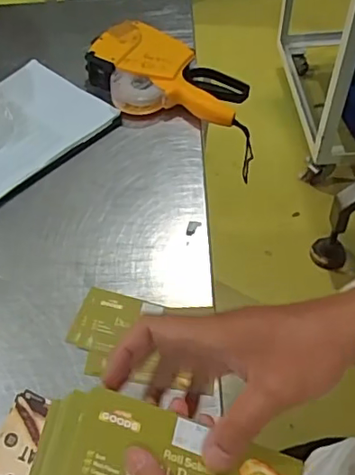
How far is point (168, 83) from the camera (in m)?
0.775
